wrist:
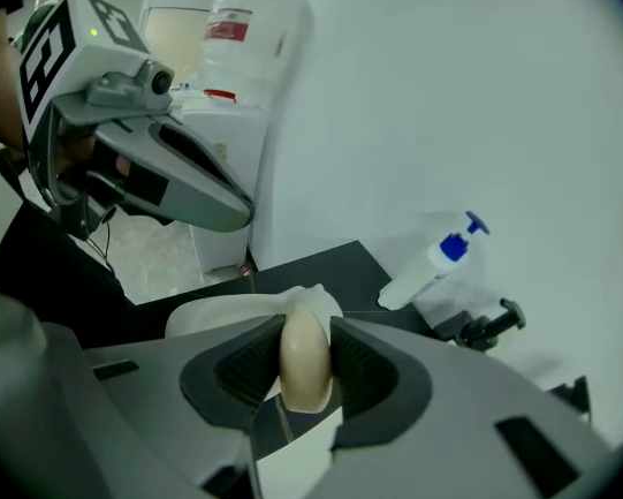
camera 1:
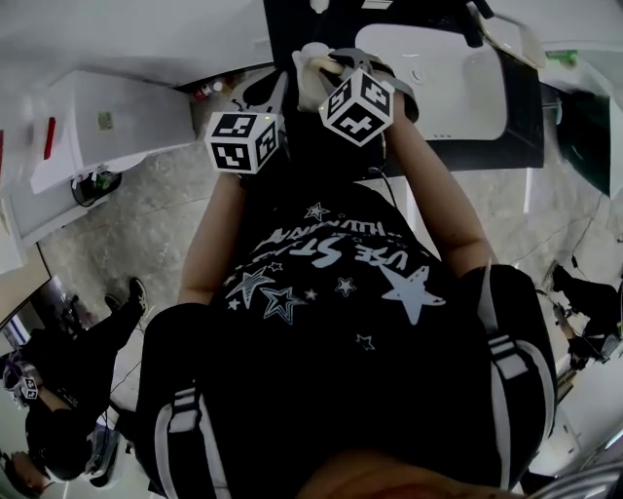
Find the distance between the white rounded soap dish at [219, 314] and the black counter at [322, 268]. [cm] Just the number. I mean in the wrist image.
16.9
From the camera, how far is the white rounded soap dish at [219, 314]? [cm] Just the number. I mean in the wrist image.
11.6
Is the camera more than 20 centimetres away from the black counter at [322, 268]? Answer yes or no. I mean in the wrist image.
Yes.
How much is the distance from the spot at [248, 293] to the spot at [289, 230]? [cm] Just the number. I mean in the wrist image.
38.7
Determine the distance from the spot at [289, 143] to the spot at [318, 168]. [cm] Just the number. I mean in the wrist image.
15.7
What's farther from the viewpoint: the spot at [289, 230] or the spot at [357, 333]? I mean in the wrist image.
spot at [289, 230]
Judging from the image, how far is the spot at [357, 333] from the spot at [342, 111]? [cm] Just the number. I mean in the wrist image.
39.1
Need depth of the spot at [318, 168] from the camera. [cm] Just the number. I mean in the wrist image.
39.4
